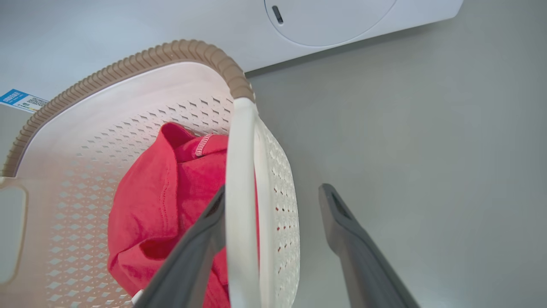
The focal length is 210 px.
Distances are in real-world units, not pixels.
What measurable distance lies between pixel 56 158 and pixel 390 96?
33.0 cm

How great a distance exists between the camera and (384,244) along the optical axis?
17.8 centimetres

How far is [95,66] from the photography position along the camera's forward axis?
0.22 meters

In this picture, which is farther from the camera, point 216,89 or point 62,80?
point 62,80

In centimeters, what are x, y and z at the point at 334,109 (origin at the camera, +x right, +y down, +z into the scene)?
(6.2, -4.6, 21.4)

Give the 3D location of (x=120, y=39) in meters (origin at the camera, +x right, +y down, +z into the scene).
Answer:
(-0.136, -0.102, 0.181)

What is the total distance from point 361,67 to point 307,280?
0.705ft

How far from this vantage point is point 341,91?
8.47 inches

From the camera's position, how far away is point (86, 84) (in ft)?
0.48

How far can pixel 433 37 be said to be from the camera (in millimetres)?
191

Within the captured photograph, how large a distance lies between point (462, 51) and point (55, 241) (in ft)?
1.43

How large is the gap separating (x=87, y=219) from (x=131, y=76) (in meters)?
0.19

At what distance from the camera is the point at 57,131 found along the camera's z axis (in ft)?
0.59

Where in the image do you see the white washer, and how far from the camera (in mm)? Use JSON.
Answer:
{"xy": [333, 22], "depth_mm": 172}

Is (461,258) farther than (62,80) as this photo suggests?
No

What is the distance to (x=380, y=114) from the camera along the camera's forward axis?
0.653ft

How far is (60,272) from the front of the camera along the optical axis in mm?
204
